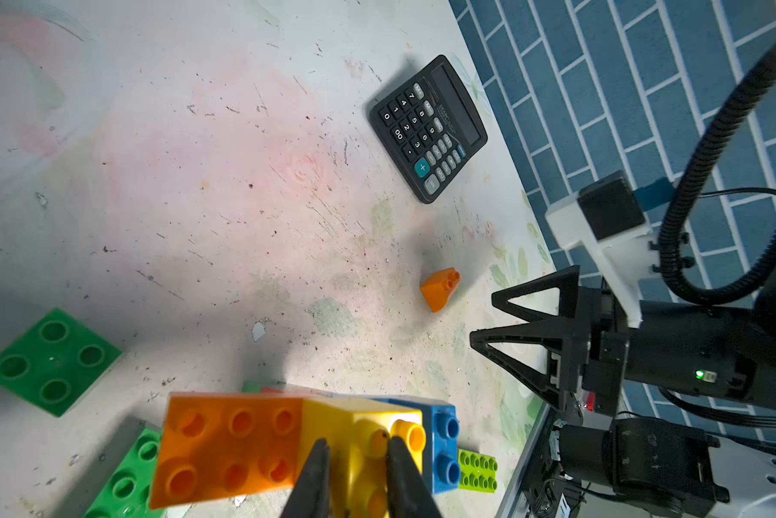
Where along the depth axis is the joined bricks at (294, 426), counting from the camera? Say it as you would aloud. Eleven centimetres.
Identify whether the joined bricks at (294, 426) is left or right of the gripper in the image. Left.
